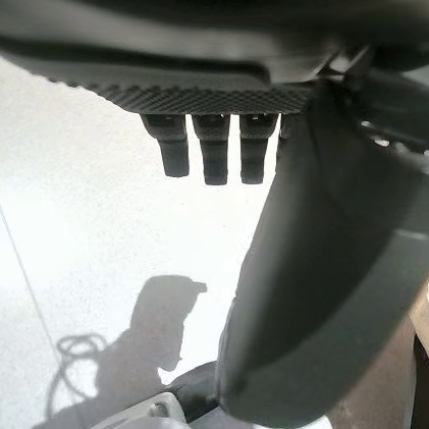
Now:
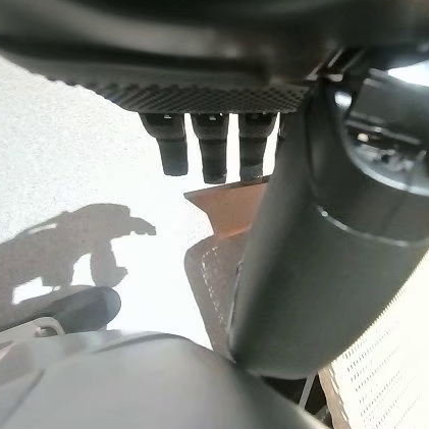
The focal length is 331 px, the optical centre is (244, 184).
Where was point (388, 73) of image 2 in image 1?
moved
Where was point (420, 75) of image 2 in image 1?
moved
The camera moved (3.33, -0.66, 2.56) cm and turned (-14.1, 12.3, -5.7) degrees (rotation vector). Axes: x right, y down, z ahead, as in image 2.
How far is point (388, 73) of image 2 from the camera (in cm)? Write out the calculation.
Match in image 1: it moved, so can't triangulate
Estimated depth ≈ 5.7 cm
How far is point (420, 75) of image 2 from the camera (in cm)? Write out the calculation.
Match in image 1: it moved, so can't triangulate
Estimated depth ≈ 5.7 cm
